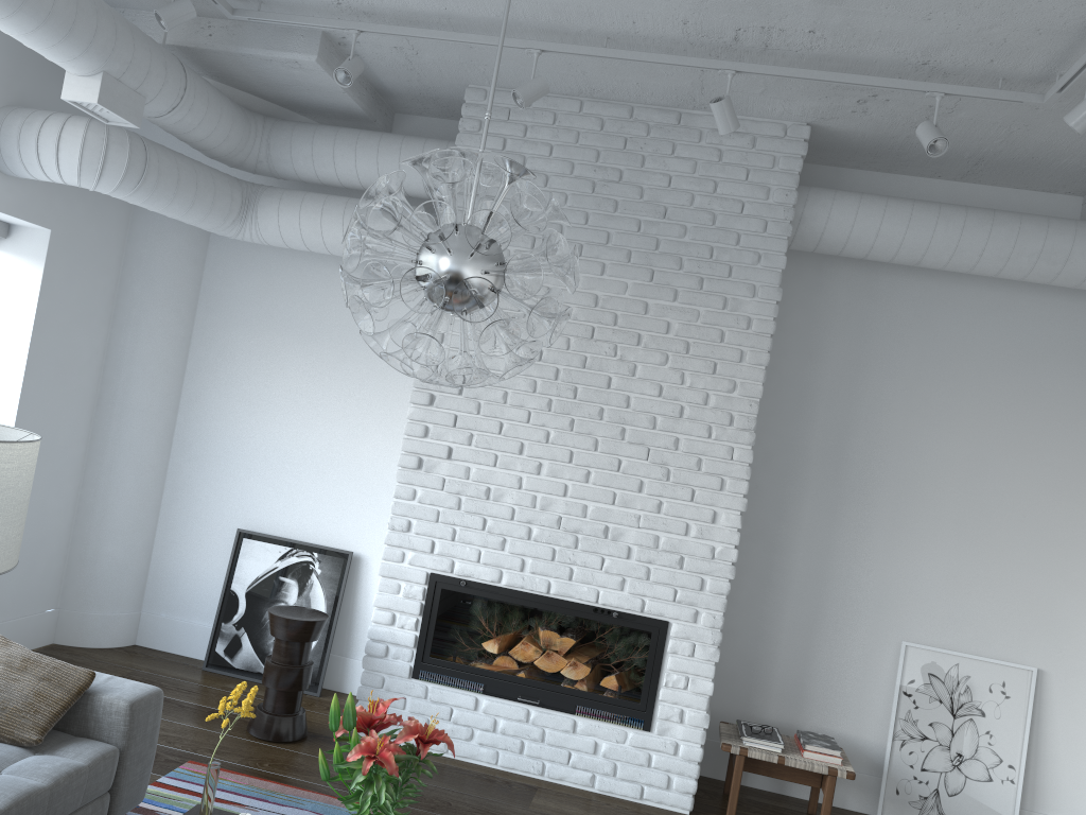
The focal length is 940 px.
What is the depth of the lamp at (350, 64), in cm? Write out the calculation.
Opposite edges: (359, 33), (334, 80)
Physical size: about 22.8 cm
Size in pixels = sqrt((359 - 334)^2 + (80 - 33)^2) = 53 px
Distance = focal length * physical size / size in pixels = 940 * 22.8 / 53 = 404.4 cm
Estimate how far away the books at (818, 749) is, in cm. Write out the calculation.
Opposite edges: (794, 740), (842, 752)
Physical size: about 23.0 cm
Size in pixels = sqrt((842 - 794)^2 + (752 - 740)^2) = 49 px
Distance = focal length * physical size / size in pixels = 940 * 23.0 / 49 = 441.2 cm
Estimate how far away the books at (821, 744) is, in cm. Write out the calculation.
Opposite edges: (795, 741), (842, 749)
Physical size: about 22.4 cm
Size in pixels = sqrt((842 - 795)^2 + (749 - 741)^2) = 48 px
Distance = focal length * physical size / size in pixels = 940 * 22.4 / 48 = 438.7 cm
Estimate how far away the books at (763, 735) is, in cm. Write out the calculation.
Opposite edges: (737, 731), (783, 740)
Physical size: about 22.0 cm
Size in pixels = sqrt((783 - 737)^2 + (740 - 731)^2) = 47 px
Distance = focal length * physical size / size in pixels = 940 * 22.0 / 47 = 440.0 cm
